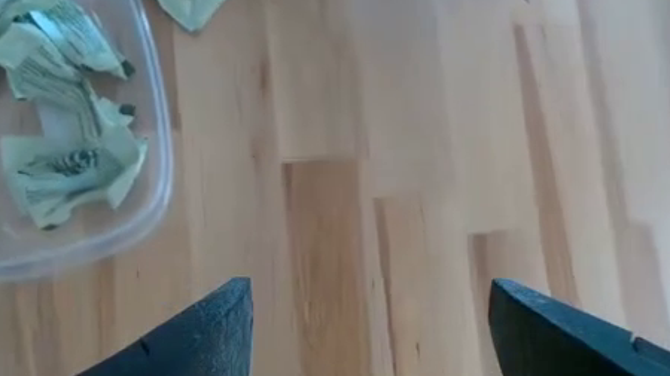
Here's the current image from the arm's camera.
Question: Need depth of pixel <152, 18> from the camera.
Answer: 226 millimeters

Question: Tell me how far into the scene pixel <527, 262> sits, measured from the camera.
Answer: 250 millimeters

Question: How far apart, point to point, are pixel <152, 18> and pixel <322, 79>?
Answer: 83 millimeters

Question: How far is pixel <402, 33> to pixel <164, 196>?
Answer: 144 millimeters

